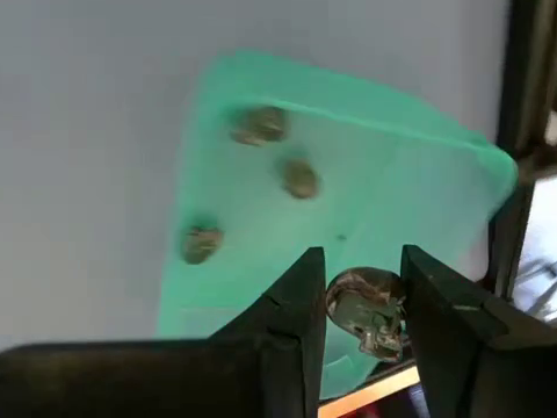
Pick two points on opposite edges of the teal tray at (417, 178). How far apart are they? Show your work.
Physical size: about 14.7 cm
Edge pixels: (176, 190), (481, 233)
Apparent size = sqrt((481 - 176)^2 + (233 - 190)^2) = 308 px
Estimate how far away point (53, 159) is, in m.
0.16
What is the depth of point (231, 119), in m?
0.17
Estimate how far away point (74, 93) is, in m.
0.14
